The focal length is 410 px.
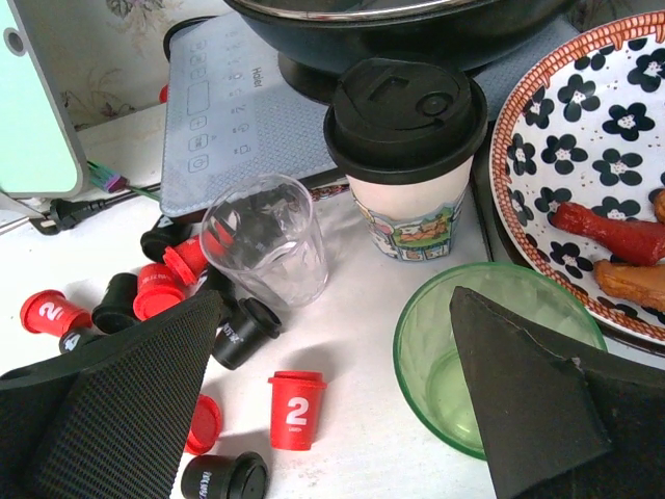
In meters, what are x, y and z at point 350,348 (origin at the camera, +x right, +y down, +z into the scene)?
(0.010, 0.065, 0.273)

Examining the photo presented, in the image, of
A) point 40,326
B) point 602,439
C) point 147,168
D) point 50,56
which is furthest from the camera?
point 50,56

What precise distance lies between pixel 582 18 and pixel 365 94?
0.340m

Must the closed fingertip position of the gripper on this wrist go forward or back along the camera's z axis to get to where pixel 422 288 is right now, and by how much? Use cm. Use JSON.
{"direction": "forward", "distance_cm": 3.8}

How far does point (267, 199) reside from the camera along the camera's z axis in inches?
11.19

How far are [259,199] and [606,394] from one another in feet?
0.808

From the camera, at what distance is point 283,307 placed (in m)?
0.290

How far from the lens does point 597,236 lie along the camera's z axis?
0.751 ft

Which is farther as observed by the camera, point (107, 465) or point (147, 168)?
point (147, 168)

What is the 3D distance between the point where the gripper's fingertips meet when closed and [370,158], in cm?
8.9

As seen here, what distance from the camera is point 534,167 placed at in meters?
0.260

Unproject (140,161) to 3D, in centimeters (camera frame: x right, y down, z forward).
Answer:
(-20.7, -9.6, 43.2)

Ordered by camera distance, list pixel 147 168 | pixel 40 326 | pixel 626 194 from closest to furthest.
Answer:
1. pixel 626 194
2. pixel 40 326
3. pixel 147 168

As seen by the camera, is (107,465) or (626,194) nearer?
(107,465)

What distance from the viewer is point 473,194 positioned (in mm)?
314

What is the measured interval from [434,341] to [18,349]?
0.337 meters

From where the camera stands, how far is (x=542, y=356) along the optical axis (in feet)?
0.277

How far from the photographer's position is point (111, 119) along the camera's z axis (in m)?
0.536

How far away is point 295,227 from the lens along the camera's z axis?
30.7 centimetres

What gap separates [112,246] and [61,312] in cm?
7.9

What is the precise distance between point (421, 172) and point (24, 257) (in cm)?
39.6

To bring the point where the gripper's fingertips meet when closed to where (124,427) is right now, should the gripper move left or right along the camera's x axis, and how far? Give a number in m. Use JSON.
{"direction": "left", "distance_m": 0.039}

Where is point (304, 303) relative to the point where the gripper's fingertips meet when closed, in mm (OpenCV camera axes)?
(-16, 18, 142)

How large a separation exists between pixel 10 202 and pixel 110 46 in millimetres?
216

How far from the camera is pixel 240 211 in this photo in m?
0.282

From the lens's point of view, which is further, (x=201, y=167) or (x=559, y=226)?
(x=201, y=167)

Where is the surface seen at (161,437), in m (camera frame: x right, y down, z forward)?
(-0.045, 0.048, 0.104)
